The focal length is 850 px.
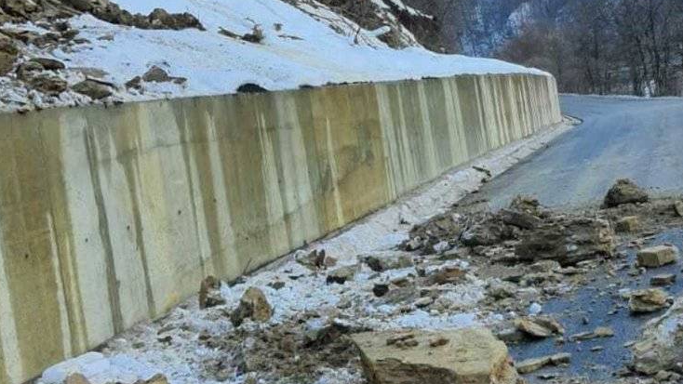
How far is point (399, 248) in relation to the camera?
9.36 metres

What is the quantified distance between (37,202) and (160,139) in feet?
5.49

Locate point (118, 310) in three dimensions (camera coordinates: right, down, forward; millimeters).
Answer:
(-1547, 824, 6053)

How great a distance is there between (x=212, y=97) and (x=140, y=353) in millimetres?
2911

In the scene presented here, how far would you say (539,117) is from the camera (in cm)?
2922

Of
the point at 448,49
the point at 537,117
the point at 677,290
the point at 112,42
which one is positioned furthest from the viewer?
the point at 448,49

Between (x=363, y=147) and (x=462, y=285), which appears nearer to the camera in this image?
(x=462, y=285)

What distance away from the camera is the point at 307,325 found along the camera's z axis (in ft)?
19.7

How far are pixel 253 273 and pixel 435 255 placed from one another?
6.14 feet

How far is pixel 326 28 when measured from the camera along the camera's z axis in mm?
19435

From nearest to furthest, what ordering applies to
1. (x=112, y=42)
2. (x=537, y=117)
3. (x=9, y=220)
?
(x=9, y=220)
(x=112, y=42)
(x=537, y=117)

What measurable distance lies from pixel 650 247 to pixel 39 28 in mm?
5913

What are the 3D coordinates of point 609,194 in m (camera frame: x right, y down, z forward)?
(3.26, 0.03, 10.08)

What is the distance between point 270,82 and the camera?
9519 millimetres

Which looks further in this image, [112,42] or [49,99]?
[112,42]

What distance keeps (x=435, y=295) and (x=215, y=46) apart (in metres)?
5.33

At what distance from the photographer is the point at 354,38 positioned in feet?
68.5

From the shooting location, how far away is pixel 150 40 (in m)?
9.56

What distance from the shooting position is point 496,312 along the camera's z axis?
20.7ft

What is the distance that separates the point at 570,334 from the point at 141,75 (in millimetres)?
4437

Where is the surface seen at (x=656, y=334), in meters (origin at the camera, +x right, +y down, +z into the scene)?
(1.85, 0.84, 4.86)

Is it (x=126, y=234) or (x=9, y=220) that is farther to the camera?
(x=126, y=234)

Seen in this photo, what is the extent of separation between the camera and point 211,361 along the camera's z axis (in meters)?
5.62
